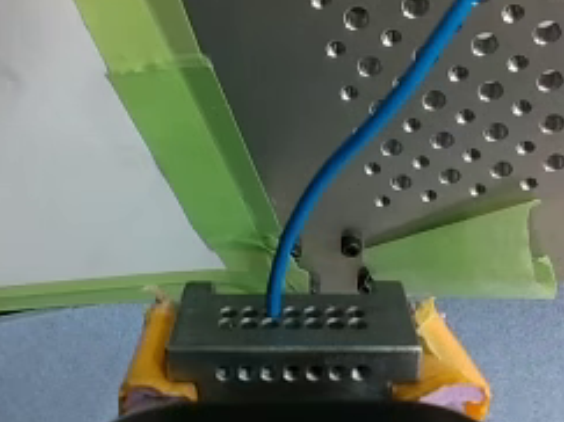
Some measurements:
Find the depth of the surface at (244, 19).
Approximately 25.0 cm.
Give me the depth of the green tape seen at (179, 131).
About 29.4 cm from the camera.
Are the camera and the surface at (82, 86) separated by more than 60 cm? (yes/no)
no
How far back from the lens is the surface at (439, 133)?
It's roughly 27.8 cm from the lens.
How far off is the surface at (52, 1) from whoever took this picture?
It's roughly 25.7 cm from the lens.
